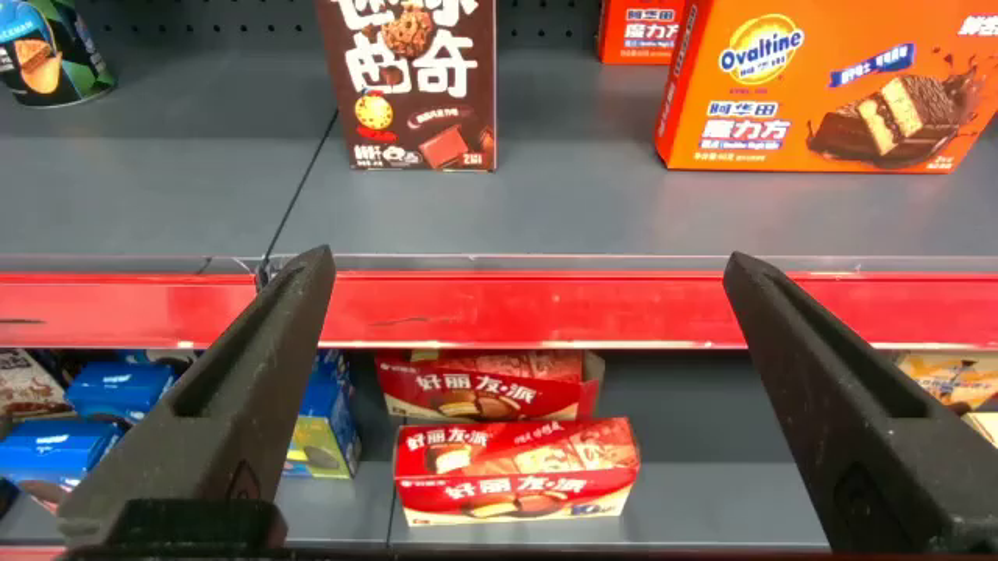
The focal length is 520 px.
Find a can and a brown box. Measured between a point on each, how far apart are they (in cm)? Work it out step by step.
Can: at (53, 67), depth ≈ 36.8 cm
Brown box: at (410, 47), depth ≈ 28.7 cm
Offset in the image plane ≈ 27.0 cm
Depth offset = 36.8 − 28.7 = 8.1 cm
Distance = √(offset in the image plane² + depth offset²) = √(27.0² + 8.1²) = 28.2 cm
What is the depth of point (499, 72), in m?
0.425
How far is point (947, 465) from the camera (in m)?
0.068
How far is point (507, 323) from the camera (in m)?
0.259
